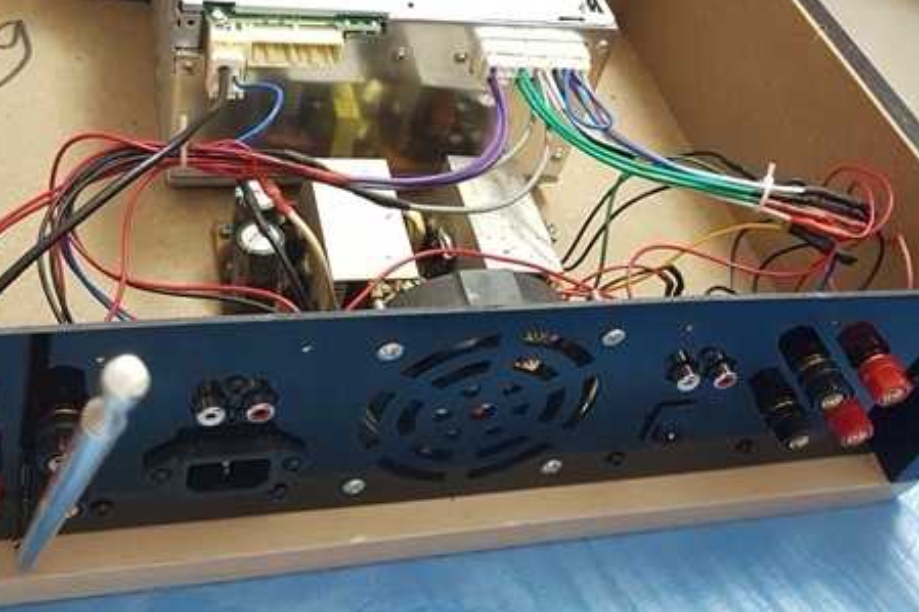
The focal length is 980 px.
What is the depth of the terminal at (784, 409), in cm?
32.2
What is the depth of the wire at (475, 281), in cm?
31.6
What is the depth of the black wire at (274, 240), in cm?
33.6
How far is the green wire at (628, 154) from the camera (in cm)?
40.0
